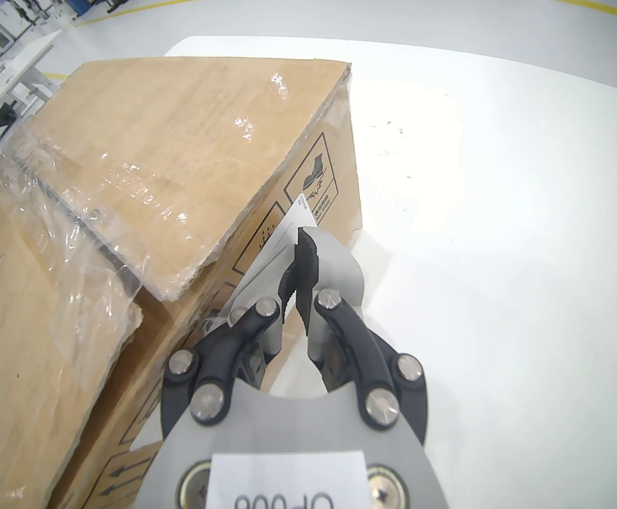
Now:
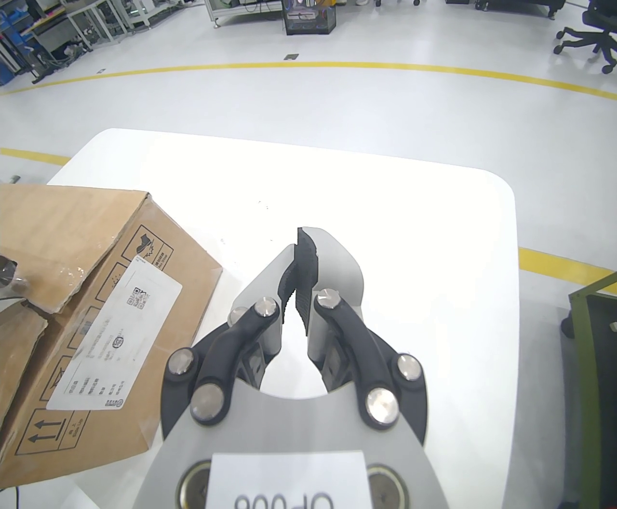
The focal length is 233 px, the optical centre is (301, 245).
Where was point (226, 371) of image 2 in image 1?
on the gripper
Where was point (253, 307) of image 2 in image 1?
on the gripper
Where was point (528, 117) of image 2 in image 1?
out of view
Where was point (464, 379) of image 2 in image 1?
out of view
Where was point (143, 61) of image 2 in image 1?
out of view
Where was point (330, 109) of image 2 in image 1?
[434, 36]
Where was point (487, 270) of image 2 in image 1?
out of view
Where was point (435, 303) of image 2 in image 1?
out of view
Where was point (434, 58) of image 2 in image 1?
out of view
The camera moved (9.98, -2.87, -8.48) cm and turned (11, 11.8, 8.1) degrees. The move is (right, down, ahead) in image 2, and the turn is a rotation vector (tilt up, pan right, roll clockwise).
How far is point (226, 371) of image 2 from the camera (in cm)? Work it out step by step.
In image 1: it moves with the camera, so can't triangulate
Estimated depth: about 6.4 cm
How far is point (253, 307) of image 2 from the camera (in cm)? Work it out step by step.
In image 1: it moves with the camera, so can't triangulate
Estimated depth: about 8.6 cm
